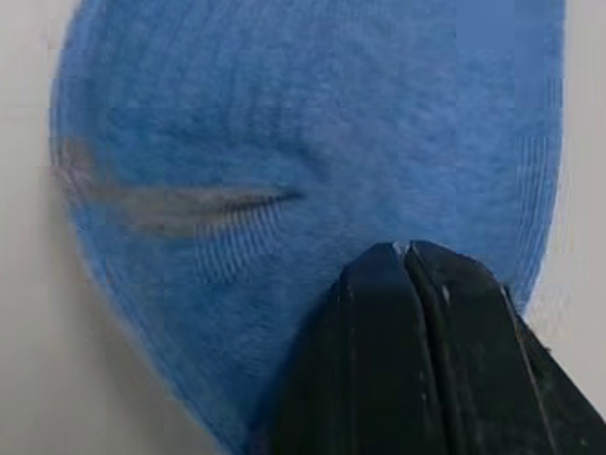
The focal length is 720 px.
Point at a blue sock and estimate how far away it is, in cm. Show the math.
Location: (313, 63)
Opposite edges: (64, 51), (560, 133)
Size in pixels = √((560 − 64)² + (133 − 51)²) = 503 px
True size ≈ 8.3 cm
Distance from the camera = focal length × true size ÷ size in pixels = 720 × 8.3 ÷ 503 = 11.9 cm
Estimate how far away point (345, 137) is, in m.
0.108
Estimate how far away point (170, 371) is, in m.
0.088
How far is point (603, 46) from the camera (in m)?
0.145
